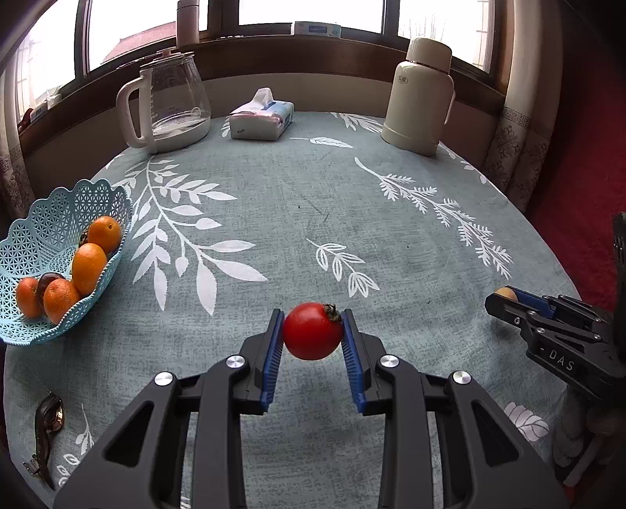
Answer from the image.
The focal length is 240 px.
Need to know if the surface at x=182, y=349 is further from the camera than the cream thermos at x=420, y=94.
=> No
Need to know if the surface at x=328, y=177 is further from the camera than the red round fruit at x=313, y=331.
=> Yes
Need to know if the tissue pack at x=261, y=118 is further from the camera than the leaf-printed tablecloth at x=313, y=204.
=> Yes
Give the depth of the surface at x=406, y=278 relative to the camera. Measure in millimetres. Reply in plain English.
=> The surface at x=406, y=278 lies at roughly 199 millimetres from the camera.
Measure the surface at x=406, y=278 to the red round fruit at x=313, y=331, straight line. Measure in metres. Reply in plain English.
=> In the real scene, the surface at x=406, y=278 and the red round fruit at x=313, y=331 are separated by 0.127 metres, point to point.
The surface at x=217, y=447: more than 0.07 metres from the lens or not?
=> No
